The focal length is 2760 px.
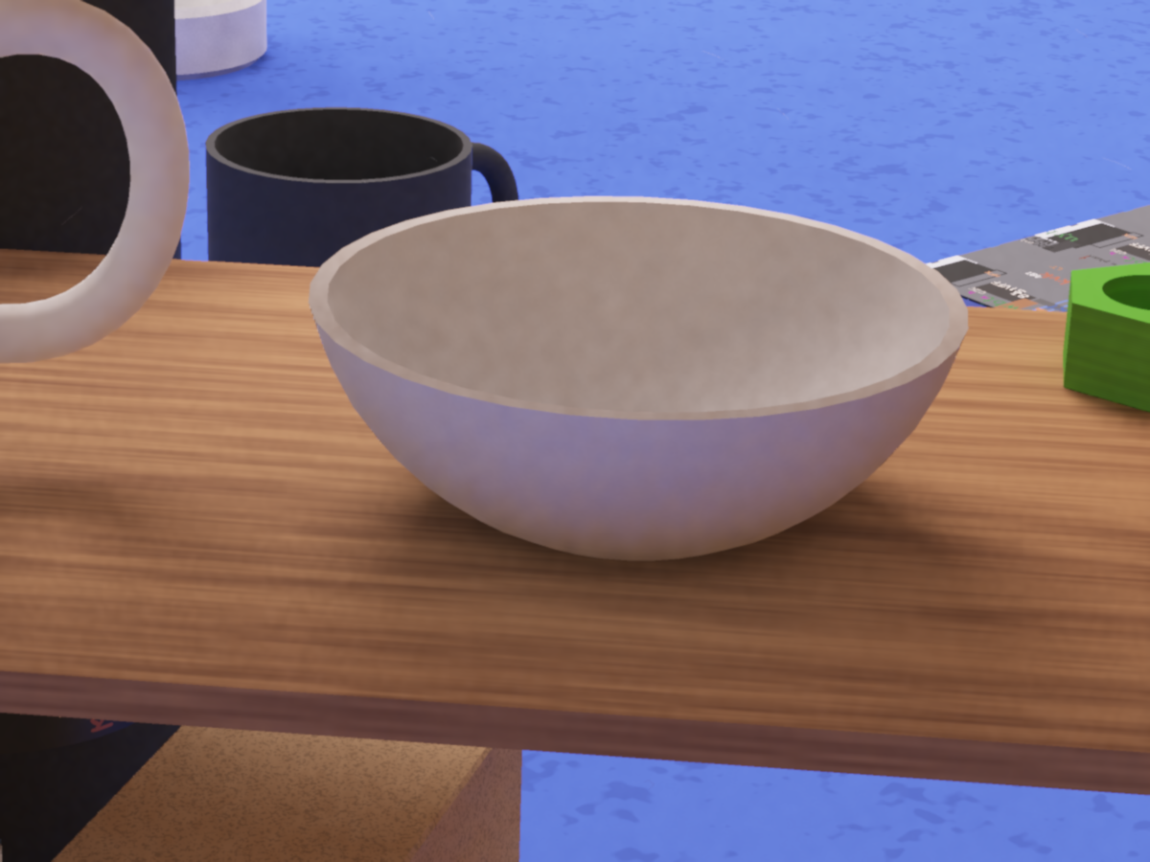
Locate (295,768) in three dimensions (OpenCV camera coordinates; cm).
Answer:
(-5.4, 6.6, 53.6)

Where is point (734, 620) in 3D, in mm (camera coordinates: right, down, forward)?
(24, 29, 419)

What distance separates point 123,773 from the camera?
0.65 metres

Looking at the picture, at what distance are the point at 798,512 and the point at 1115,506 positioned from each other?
69 mm

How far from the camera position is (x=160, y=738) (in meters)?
0.65

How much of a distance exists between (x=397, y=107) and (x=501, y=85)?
65mm

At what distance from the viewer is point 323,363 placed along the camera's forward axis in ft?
1.69

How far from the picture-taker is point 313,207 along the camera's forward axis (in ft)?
2.89

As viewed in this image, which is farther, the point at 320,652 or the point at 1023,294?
the point at 1023,294

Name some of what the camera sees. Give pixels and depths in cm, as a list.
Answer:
- bowl [635,346]: 49.0 cm

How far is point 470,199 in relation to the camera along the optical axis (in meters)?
0.92

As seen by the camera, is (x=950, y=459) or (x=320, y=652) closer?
(x=320, y=652)

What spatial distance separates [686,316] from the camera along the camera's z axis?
0.49 meters

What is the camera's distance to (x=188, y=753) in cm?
54.0

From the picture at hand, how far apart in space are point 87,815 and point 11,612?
23.8 cm

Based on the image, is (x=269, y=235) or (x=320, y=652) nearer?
(x=320, y=652)

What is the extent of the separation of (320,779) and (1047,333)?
0.546ft

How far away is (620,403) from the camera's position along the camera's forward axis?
0.48 meters
